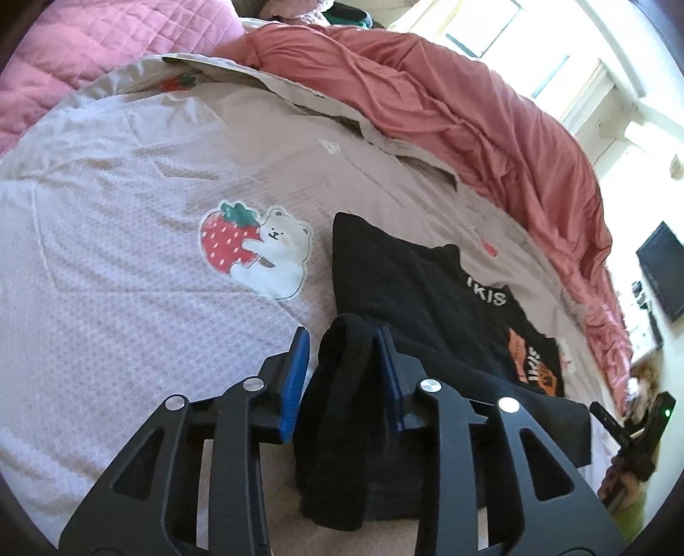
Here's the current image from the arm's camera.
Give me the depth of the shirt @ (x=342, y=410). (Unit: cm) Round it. About 11 centimetres.
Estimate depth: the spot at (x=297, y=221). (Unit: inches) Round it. It's roughly 9 inches from the lens.
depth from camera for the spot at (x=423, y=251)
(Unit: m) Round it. The depth is 0.27 metres.
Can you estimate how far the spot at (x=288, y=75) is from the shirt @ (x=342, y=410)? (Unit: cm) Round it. 57 centimetres
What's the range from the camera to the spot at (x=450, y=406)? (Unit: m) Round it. Depth: 0.07 metres.
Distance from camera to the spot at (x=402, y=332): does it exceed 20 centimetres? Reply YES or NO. NO
